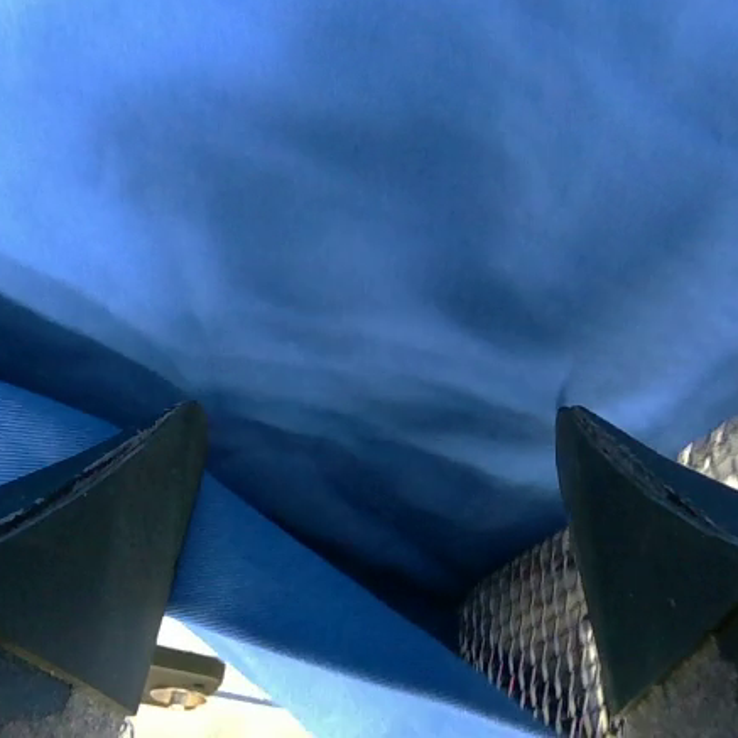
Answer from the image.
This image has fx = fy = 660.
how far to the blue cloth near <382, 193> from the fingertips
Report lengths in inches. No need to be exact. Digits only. 2
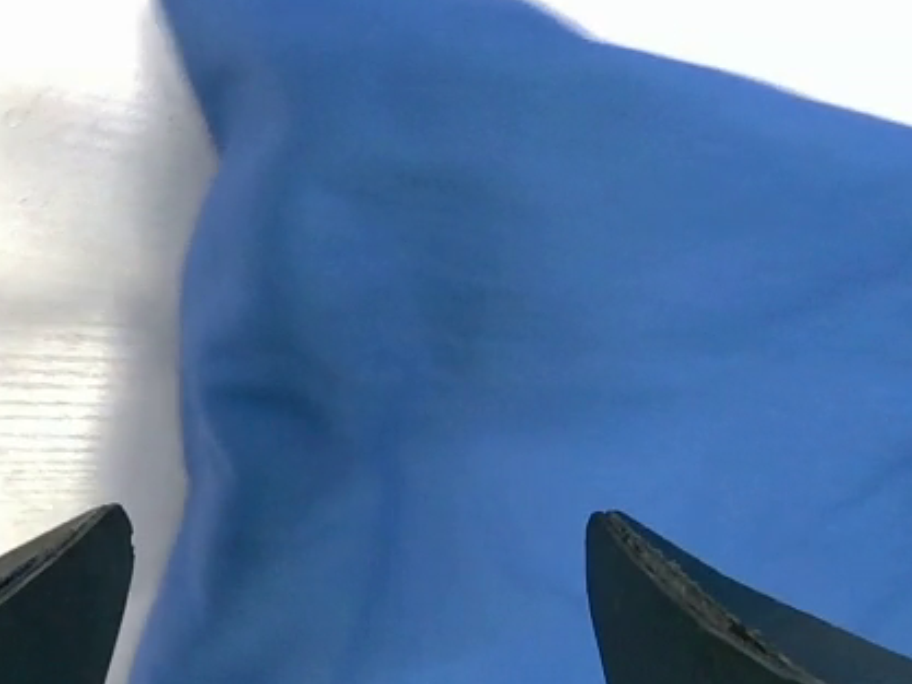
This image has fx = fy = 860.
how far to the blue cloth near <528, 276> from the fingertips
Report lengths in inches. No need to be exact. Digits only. 5
